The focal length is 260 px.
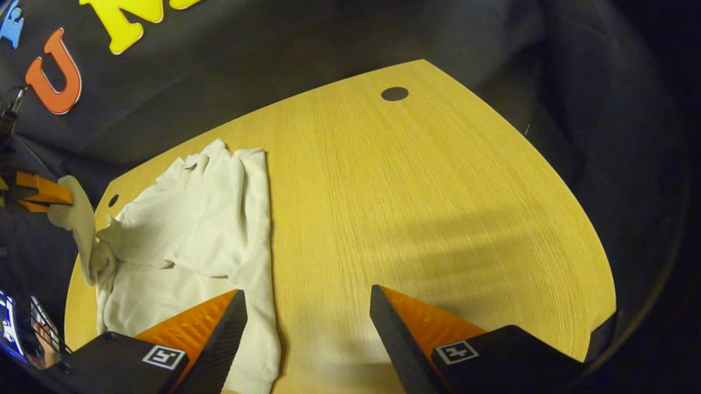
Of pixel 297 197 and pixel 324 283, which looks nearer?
pixel 324 283

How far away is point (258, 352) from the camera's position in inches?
8.61

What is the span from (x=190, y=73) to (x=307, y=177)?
437mm

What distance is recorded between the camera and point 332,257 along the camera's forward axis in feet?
0.965

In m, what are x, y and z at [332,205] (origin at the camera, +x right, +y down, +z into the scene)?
(-0.024, 0.014, 0.344)

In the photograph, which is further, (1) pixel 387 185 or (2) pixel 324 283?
(1) pixel 387 185

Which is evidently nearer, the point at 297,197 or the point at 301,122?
the point at 297,197

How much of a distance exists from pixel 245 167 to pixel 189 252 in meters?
0.196

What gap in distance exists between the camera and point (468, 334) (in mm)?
90

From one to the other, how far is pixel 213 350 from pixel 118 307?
1.482ft

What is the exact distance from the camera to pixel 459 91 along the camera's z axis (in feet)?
1.425

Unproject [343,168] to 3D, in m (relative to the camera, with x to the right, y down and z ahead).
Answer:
(-0.010, -0.049, 0.385)

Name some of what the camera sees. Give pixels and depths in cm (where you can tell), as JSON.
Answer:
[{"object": "white garment", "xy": [188, 242], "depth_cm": 32.2}, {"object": "raised sleeve", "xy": [81, 222]}, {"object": "wooden desk", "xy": [432, 210], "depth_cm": 29.9}]

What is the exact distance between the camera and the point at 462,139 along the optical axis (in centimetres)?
35.7

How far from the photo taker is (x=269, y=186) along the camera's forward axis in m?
0.403

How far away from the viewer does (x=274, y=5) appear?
0.367m

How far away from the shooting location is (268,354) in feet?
0.711

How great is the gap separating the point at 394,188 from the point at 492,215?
0.136m
